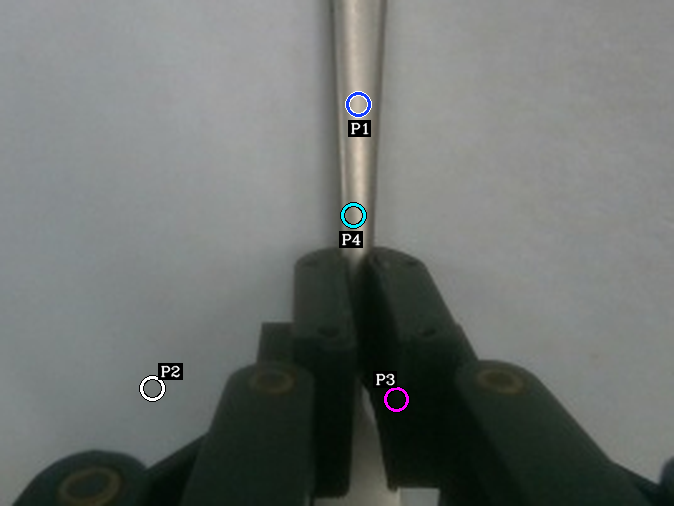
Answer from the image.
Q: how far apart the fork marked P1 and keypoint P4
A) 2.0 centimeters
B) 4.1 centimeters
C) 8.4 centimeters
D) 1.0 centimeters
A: A) 2.0 centimeters
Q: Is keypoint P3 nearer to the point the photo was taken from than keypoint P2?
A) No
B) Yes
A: B) Yes
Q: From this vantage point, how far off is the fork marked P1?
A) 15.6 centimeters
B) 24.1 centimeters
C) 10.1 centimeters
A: C) 10.1 centimeters
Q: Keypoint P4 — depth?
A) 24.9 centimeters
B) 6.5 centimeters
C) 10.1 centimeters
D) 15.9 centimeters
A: C) 10.1 centimeters
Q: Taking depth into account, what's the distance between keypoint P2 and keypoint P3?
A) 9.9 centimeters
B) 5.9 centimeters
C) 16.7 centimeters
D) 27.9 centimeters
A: B) 5.9 centimeters
